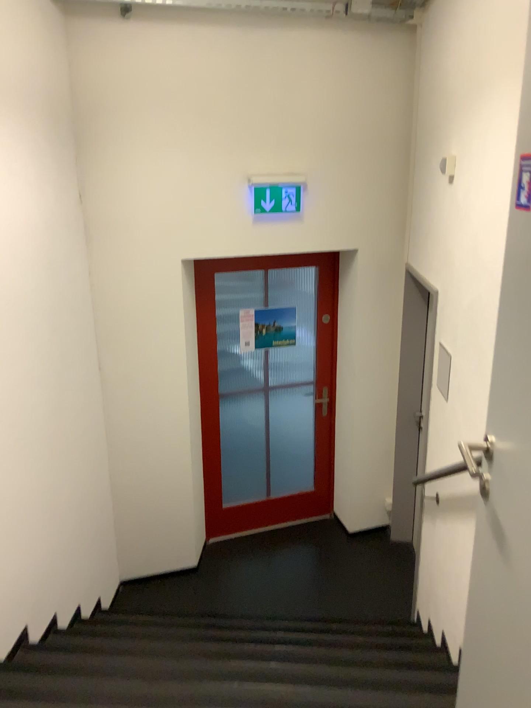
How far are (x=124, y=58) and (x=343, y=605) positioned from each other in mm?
3319

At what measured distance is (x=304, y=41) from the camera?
330cm

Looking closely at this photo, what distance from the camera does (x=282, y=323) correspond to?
4.09m

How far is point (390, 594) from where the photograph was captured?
3627 millimetres

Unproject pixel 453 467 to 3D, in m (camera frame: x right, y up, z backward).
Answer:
(0.82, -0.53, -2.55)

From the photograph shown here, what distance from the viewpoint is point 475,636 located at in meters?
1.16

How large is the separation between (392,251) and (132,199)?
170 cm

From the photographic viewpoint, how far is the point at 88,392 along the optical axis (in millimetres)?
3236

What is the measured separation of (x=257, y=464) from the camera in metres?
4.32

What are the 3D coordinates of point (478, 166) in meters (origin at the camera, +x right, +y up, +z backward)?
(0.77, 0.65, -2.10)

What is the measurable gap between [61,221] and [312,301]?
75.7 inches

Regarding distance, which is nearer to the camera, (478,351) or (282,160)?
(478,351)

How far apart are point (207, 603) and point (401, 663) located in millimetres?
1541

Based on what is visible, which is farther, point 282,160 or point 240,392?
point 240,392

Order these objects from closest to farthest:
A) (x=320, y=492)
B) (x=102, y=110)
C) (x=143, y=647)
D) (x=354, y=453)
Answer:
(x=143, y=647)
(x=102, y=110)
(x=354, y=453)
(x=320, y=492)

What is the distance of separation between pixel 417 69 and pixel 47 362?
258 cm

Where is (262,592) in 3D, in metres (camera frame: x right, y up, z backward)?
(-0.01, -1.55, -3.70)

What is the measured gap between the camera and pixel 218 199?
3.38m

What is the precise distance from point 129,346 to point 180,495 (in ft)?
3.58

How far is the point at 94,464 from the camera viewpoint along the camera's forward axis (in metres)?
3.36

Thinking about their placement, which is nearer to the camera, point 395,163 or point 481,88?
point 481,88

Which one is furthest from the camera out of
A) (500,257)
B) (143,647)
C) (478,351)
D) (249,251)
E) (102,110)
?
(249,251)

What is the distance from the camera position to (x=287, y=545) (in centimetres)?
425
